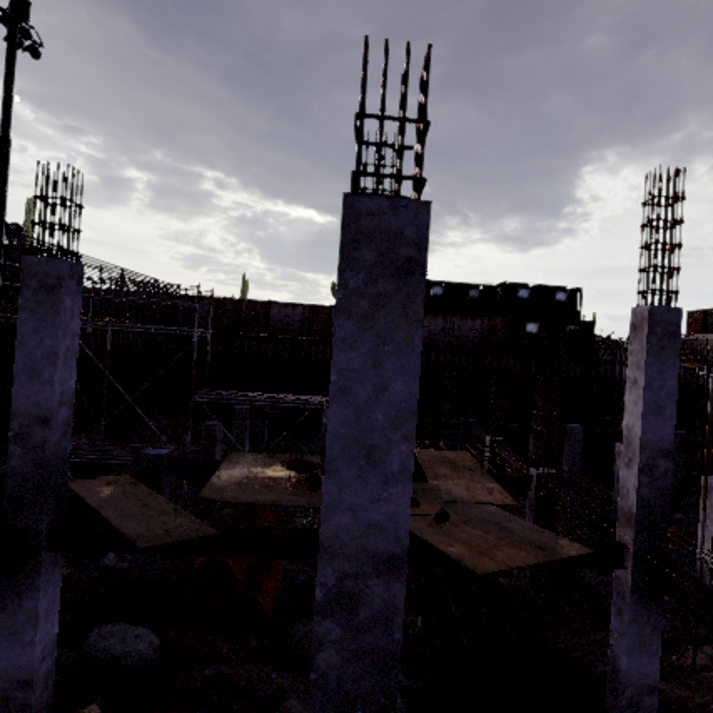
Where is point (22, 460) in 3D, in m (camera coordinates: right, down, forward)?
(-5.01, 1.57, 8.72)

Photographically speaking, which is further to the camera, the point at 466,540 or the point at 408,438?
the point at 466,540

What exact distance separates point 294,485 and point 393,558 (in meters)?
7.79

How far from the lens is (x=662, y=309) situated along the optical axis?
8.56 meters

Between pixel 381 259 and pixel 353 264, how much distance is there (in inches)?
7.7

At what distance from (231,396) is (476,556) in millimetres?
11980

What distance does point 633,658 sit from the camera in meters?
8.68

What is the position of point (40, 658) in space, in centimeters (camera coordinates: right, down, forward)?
(-483, 468, 894)

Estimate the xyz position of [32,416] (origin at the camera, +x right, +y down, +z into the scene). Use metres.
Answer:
(-4.86, 0.91, 8.70)

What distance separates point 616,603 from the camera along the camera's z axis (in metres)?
9.09

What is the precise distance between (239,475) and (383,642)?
926cm

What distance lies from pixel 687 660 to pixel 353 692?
11.7 meters

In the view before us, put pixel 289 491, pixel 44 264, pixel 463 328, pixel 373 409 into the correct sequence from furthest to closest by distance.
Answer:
1. pixel 463 328
2. pixel 289 491
3. pixel 44 264
4. pixel 373 409

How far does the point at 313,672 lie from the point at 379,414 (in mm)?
1779

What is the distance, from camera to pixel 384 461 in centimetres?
365

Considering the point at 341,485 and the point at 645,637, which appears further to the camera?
the point at 645,637

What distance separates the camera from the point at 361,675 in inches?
145

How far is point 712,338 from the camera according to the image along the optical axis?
41.5m

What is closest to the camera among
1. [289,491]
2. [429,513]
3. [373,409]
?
[373,409]

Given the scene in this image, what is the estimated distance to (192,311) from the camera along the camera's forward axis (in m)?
35.8

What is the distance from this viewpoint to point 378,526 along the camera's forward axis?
3.66 m

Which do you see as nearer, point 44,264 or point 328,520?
point 328,520

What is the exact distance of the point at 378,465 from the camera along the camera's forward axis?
3.65 m
